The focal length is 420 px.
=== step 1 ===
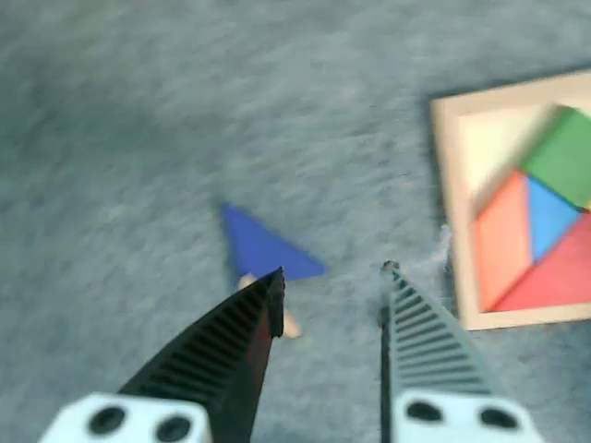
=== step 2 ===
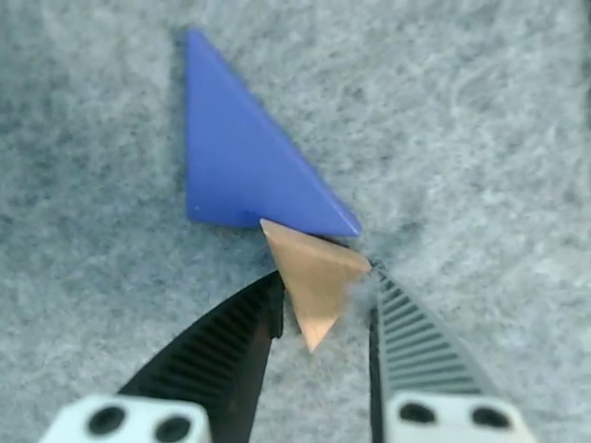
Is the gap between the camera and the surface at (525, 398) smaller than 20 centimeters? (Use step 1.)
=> No
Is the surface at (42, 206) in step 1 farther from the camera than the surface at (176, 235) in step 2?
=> Yes
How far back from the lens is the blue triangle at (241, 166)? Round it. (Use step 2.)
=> About 11 centimeters
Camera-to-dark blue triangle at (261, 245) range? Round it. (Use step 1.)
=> About 22 centimeters
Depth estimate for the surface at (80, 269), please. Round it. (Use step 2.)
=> About 13 centimeters
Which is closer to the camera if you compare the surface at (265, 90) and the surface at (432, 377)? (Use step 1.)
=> The surface at (432, 377)
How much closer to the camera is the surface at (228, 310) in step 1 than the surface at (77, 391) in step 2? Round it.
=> 4 centimeters
